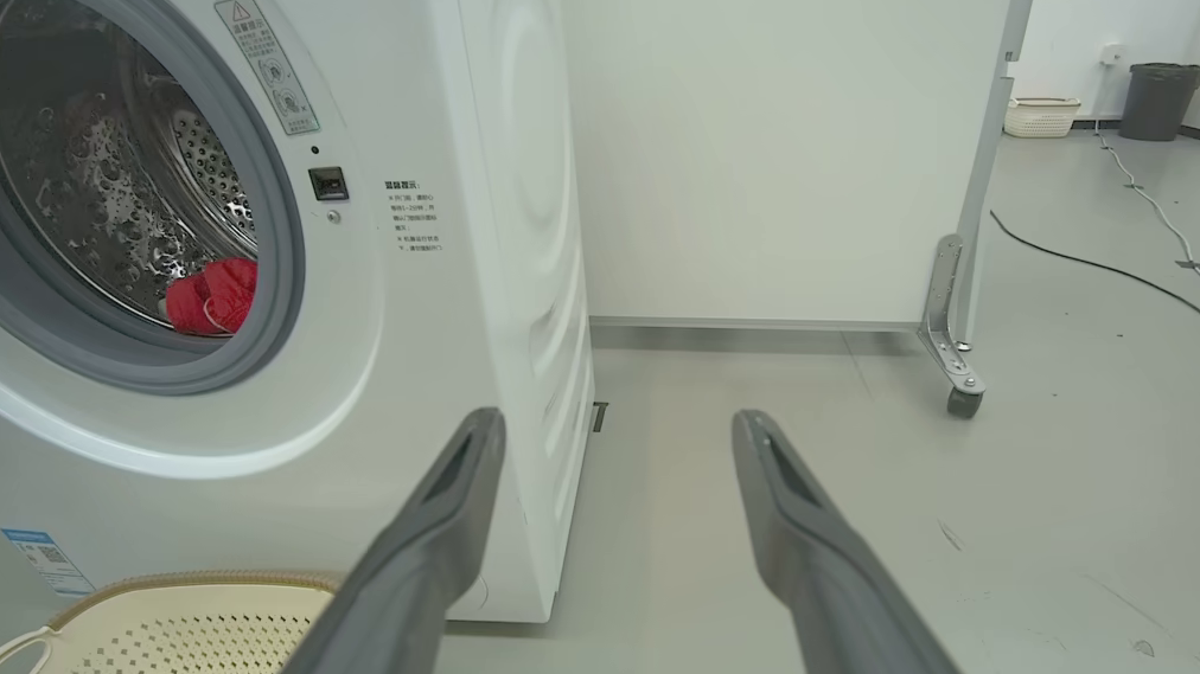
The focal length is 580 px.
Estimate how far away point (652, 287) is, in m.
0.979
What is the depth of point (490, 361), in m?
0.407
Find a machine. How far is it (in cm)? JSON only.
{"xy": [134, 114], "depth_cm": 63.3}
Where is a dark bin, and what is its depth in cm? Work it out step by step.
Position in the image: (1161, 87)
Opposite edges: (1126, 95), (1187, 106)
Apparent span = sqrt((1187 - 1126)**2 + (106 - 95)**2) = 62 px
Actual span ~ 22.2 cm
Depth = focal length * actual span / apparent span = 580 * 22.2 / 62 = 207.7 cm
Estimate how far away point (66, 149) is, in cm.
56.9
